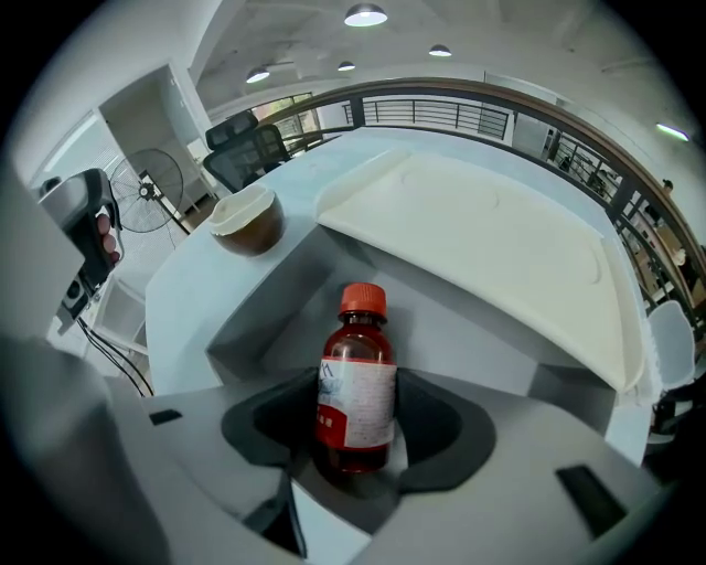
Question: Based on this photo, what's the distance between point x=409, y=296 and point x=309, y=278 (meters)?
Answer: 0.090 meters

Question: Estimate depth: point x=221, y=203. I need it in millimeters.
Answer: 187 millimeters

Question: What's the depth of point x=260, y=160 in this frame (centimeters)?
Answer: 83.1 centimeters

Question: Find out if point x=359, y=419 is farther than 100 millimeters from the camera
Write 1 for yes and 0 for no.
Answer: 0

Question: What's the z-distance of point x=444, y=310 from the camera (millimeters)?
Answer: 126 millimeters

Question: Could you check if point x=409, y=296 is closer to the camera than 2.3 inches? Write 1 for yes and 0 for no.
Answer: 0

